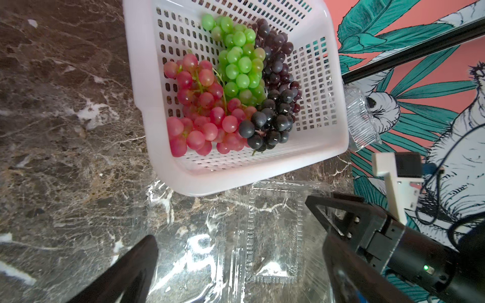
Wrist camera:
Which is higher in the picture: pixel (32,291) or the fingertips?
the fingertips

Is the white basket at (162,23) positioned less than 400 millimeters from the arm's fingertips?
yes

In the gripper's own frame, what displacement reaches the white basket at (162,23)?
left: 99 millimeters, up: 123 millimeters, forward: 206 millimeters

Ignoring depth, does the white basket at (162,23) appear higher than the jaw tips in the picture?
yes

